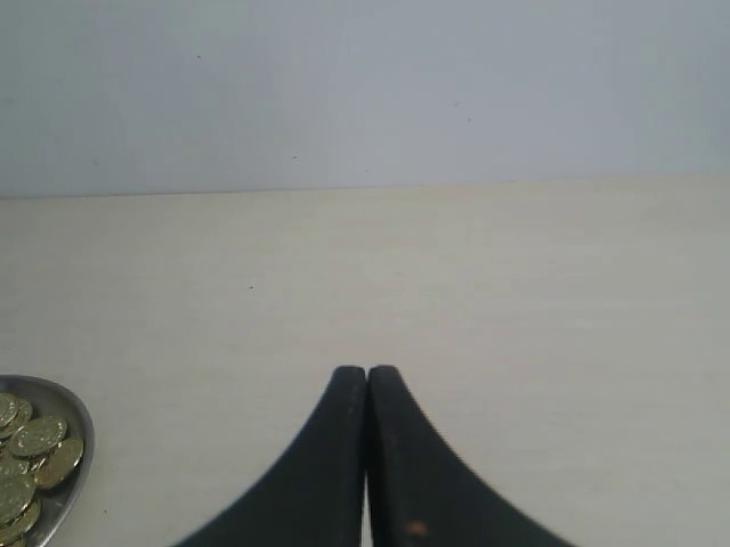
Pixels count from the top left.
please estimate depth for pixel (254, 270)
Roughly is fine. Answer: 53cm.
I'd like the distance from the camera to pixel (260, 308). Roughly is fine. Answer: 47cm.
Give an estimate of the distance between pixel (297, 326) and pixel (505, 162). Roughly is fine. Answer: 33cm.
Distance from pixel (254, 270) to pixel (443, 494)? Roughly is fine. Answer: 47cm.
Report the depth value at pixel (505, 162). Roughly is fine. Answer: 65cm.
Please tell me the depth of pixel (674, 204) as seen from the camera. Roughly is fine. Answer: 59cm.
Distance of pixel (297, 326) from the lens? Roughly is fine. Answer: 45cm.
I want to know how far pixel (545, 487) is from the camera. Roughly is fine. Answer: 32cm.
